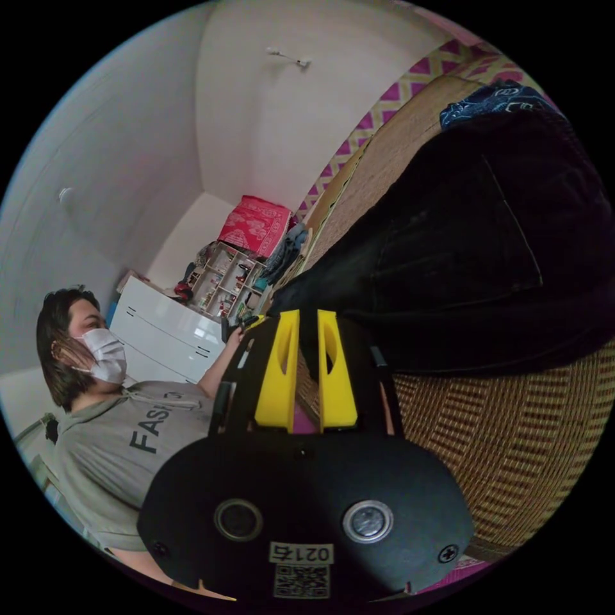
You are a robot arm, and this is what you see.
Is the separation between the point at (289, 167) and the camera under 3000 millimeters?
Yes.
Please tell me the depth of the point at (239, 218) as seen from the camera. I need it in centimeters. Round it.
295 centimeters or so.
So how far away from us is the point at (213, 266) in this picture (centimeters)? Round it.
319 centimeters, roughly.
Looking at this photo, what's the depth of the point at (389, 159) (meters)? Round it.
Maybe 0.53 meters.
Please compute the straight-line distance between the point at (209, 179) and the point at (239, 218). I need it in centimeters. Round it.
The distance is about 114 centimeters.
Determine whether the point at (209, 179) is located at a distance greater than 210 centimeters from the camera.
Yes.
